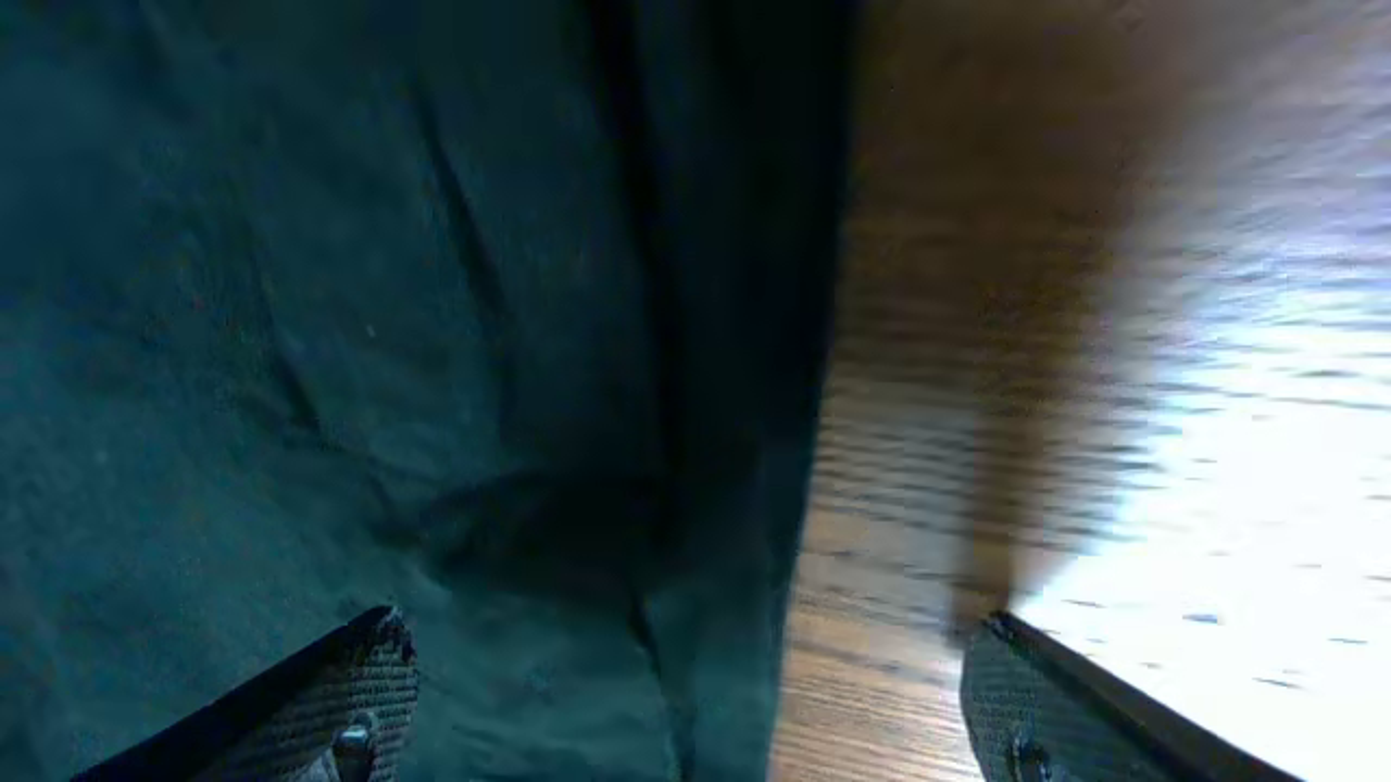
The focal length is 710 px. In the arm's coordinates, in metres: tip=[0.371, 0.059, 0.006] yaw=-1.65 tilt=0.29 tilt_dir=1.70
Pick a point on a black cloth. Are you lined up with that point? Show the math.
Black cloth: at (418, 261)
Spot straight below the gripper: (714, 579)
Error right in the picture ≈ -0.042 m
Error up in the picture ≈ 0.046 m
Picture right, in the arm's axes = (cos(yaw), sin(yaw)) = (cos(-1.65), sin(-1.65)) = (-0.079, -0.997)
Picture up, in the arm's axes = (-sin(yaw), cos(yaw)) = (0.997, -0.079)
Move = error right × picture right + error up × picture up = -0.042 × (-0.079, -0.997) + 0.046 × (0.997, -0.079) = (0.049, 0.038) m
New position = tip + move = (0.371, 0.059) + (0.049, 0.038) = (0.420, 0.097) m
Length of the move = √(0.049² + 0.038²) = 0.062 m
Lined up (within 0.02 m)? 0.062 ≥ 0.02, so no
